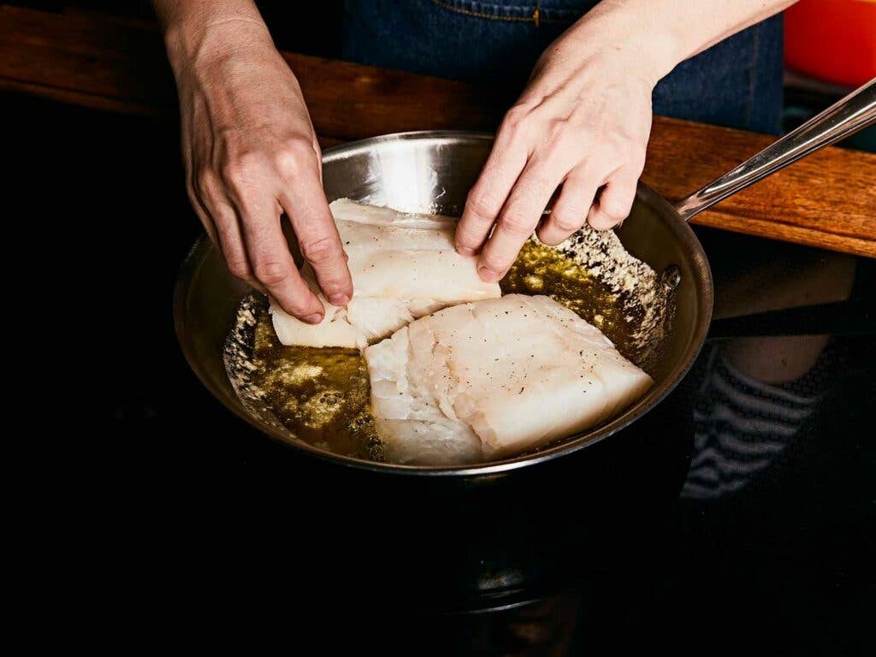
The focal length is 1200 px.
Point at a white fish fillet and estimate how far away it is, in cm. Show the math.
Location: (494, 381)
Opposite edges: (372, 397), (635, 365)
Size in pixels = √((635 - 372)² + (397 - 365)²) = 265 px
Real size ≈ 15.0 cm
Distance from the camera = focal length × real size / size in pixels = 1200 × 15.0 / 265 = 67.9 cm
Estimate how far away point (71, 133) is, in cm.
93.1
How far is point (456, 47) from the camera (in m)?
0.92
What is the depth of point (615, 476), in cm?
65.9
